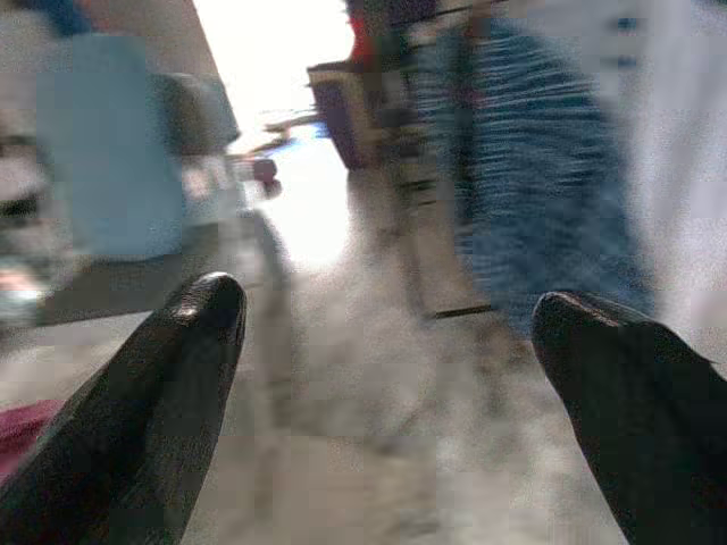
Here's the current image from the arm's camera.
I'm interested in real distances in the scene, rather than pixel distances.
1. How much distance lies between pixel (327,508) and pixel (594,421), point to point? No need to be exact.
around 903 millimeters
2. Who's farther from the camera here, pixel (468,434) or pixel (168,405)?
pixel (468,434)
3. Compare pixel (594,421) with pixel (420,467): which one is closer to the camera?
pixel (594,421)
